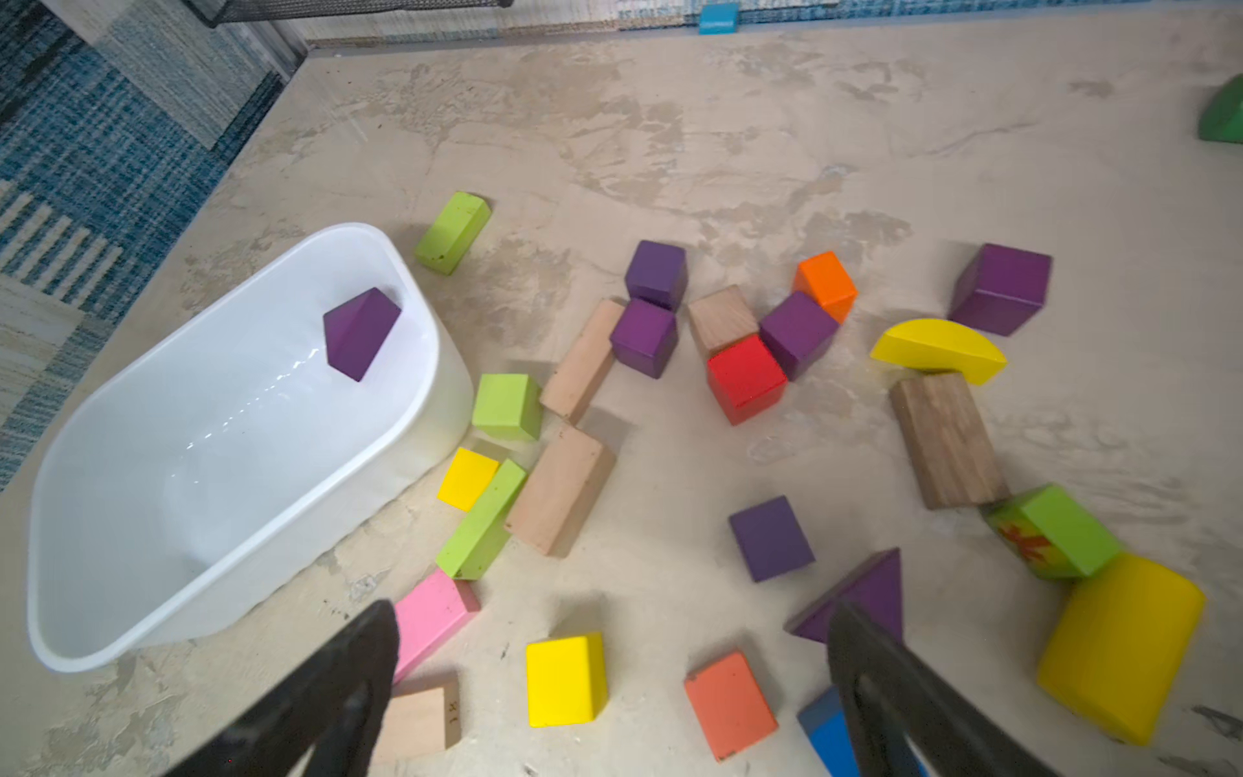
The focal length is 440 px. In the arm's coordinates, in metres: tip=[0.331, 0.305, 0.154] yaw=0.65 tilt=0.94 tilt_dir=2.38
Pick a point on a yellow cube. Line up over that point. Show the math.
Yellow cube: pixel (566, 680)
Going straight down, the gripper lands at: (677, 627)
Error right in the picture: about -0.047 m
Error up in the picture: about -0.019 m
Picture right, in the arm's axes = (cos(yaw), sin(yaw)) = (cos(0.65), sin(0.65)) = (0.796, 0.605)
Picture up, in the arm's axes = (-sin(yaw), cos(yaw)) = (-0.605, 0.796)
Move = error right * picture right + error up * picture up = -0.047 * (0.796, 0.605) + (-0.019) * (-0.605, 0.796) = (-0.026, -0.044) m
Target = tip + move = (0.331, 0.305) + (-0.026, -0.044) = (0.305, 0.261) m
Distance to move = sqrt((-0.026)^2 + (-0.044)^2) = 0.051 m
Lined up to begin with (within 0.02 m)? 0.051 >= 0.02, so no
